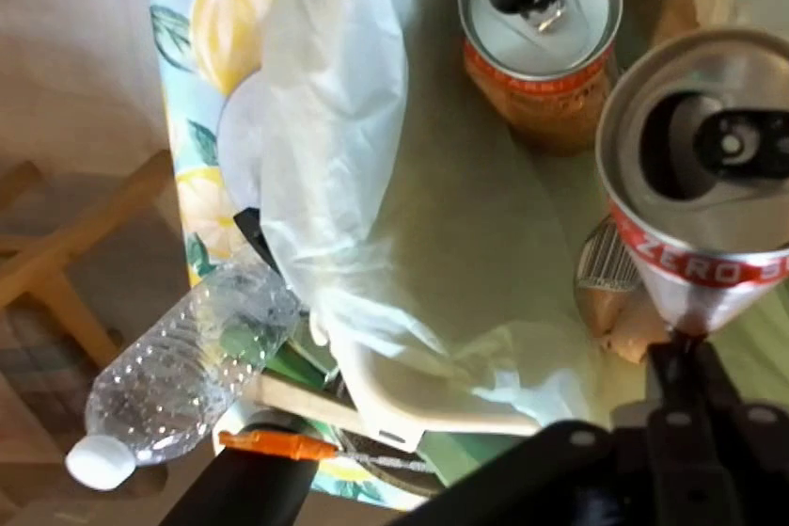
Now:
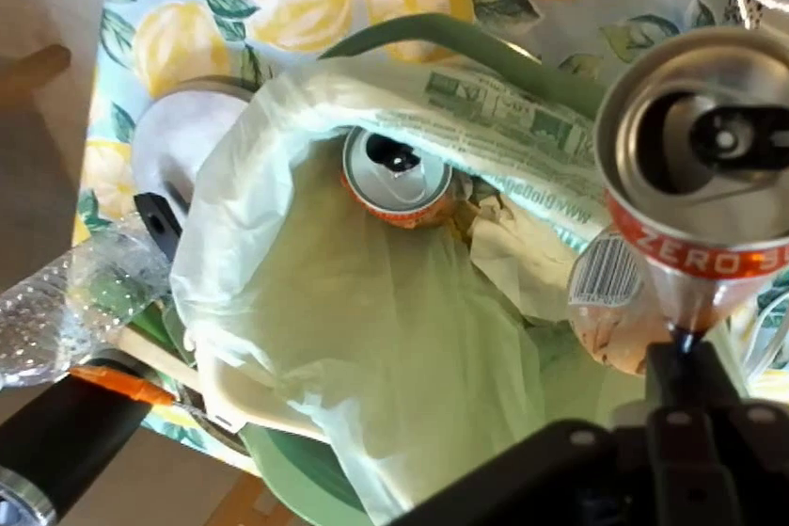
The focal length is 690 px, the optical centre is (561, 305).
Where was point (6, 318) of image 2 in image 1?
[128, 387]
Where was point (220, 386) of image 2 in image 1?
[373, 385]
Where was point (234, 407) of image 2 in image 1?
[402, 414]
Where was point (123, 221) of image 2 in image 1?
[234, 258]
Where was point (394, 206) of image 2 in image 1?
[550, 68]
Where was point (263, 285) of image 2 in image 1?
[399, 229]
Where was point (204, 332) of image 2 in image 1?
[331, 305]
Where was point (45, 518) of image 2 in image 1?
out of view
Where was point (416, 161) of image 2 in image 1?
out of view
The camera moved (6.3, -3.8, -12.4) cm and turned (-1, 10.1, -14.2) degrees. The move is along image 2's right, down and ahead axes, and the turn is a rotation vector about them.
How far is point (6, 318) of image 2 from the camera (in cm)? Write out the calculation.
In image 1: (128, 387)
Lens distortion: small
Corrected for the turn = (128, 387) rotated by (1, -10.1, 14.2) degrees = (-70, 245)
Disparity in x = -70 − 6 = -76 px
Pixels from centre = -70 − 561 = -631 px
Depth = (focal length × move right − pixels from centre × move ahead) / disparity = (690 × 6.3 − (-631) × (-12.4)) / (-76) = (4347 − 7824.4) / (-76) = -3477.4 / (-76) = 45.8 cm
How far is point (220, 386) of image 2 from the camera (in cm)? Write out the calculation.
In image 1: (373, 385)
Lens distortion: small
Corrected for the turn = (373, 385) rotated by (1, -10.1, 14.2) degrees = (222, 310)
Disparity in y = 310 − 386 = -76 px
Pixels from centre = 310 − 305 = 5 px
Depth = (focal length × move down − pixels from centre × move ahead) / disparity = (690 × (-3.8) − 5 × (-12.4)) / (-76) = (-2622 − (-62)) / (-76) = -2560 / (-76) = 33.7 cm
